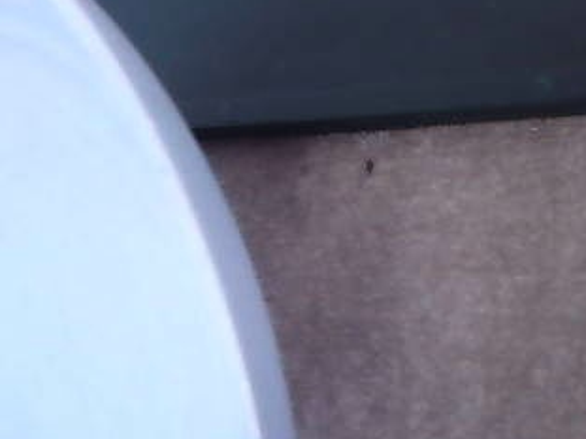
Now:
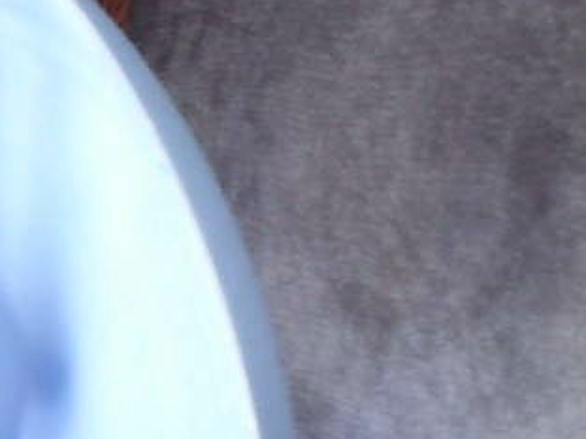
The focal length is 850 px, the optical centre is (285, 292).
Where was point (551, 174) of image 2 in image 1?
hidden
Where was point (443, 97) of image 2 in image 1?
hidden
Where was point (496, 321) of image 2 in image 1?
out of view
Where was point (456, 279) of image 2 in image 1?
out of view
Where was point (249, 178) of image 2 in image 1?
out of view
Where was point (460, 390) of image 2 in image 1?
out of view
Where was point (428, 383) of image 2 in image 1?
out of view
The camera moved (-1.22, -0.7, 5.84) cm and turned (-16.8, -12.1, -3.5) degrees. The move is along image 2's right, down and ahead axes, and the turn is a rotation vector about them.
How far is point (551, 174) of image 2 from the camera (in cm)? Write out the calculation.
Match in image 1: hidden, so can't triangulate
Estimated depth ≈ 20.2 cm
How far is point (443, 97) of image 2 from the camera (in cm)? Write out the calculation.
Match in image 1: hidden, so can't triangulate
Estimated depth ≈ 22.1 cm
